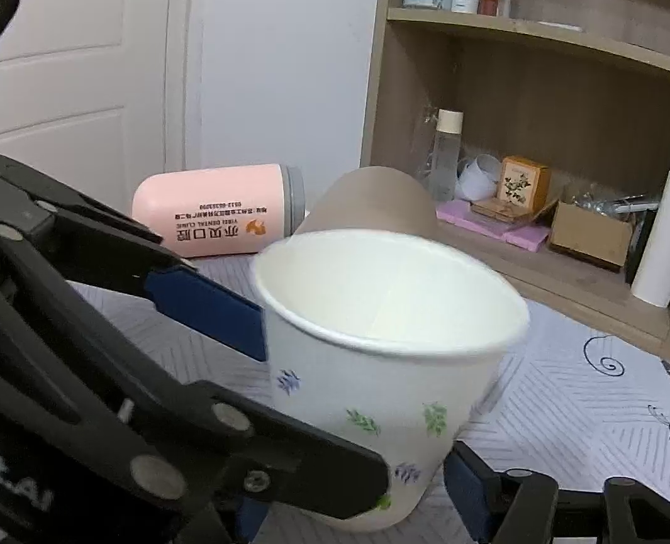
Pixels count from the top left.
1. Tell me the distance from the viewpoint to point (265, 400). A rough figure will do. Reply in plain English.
It's about 19 cm away.
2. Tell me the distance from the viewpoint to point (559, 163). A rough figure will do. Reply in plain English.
It's about 74 cm away.
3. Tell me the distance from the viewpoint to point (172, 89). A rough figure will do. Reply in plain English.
It's about 126 cm away.
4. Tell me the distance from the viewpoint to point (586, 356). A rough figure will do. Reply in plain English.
It's about 24 cm away.
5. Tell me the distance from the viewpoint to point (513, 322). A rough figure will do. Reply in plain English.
It's about 11 cm away.
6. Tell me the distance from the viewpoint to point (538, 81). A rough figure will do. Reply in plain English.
It's about 71 cm away.
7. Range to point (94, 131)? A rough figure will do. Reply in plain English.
112 cm, roughly.
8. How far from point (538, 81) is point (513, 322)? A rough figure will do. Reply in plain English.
It comes to 76 cm.
